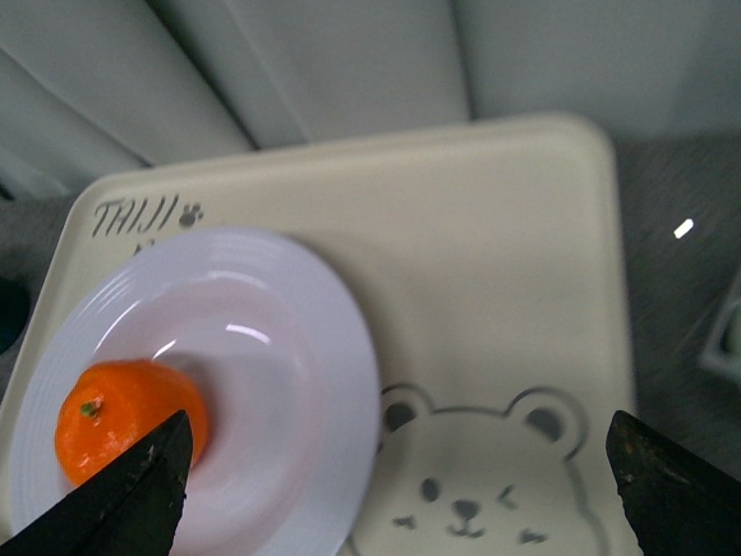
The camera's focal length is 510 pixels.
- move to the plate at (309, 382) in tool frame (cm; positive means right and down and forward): -2.9, 10.7, 14.9
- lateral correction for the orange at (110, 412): left
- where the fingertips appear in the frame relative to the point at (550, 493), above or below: above
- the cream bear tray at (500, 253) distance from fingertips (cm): 19.9
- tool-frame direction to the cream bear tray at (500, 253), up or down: down
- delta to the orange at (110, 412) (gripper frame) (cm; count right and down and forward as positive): -12.3, 9.6, 11.2
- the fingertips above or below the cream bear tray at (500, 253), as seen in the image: below
